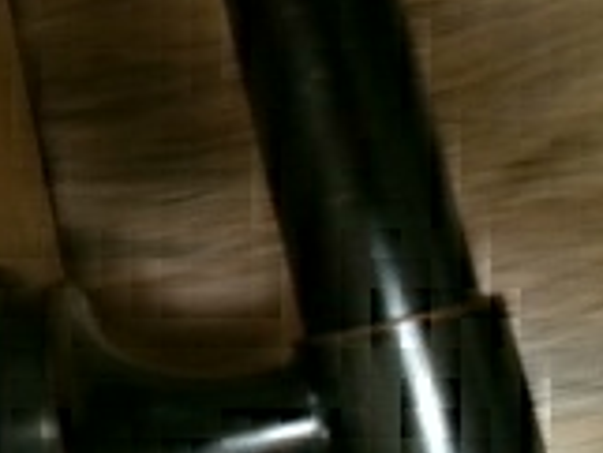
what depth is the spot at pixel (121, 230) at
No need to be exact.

About 204 millimetres from the camera.

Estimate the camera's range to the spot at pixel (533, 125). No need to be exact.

It's 204 millimetres away.

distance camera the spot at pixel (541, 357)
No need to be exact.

I'd estimate 204 millimetres.

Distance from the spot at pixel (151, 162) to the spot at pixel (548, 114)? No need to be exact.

Around 70 millimetres, point to point.

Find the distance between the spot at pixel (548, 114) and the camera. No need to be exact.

Roughly 204 millimetres from the viewpoint.

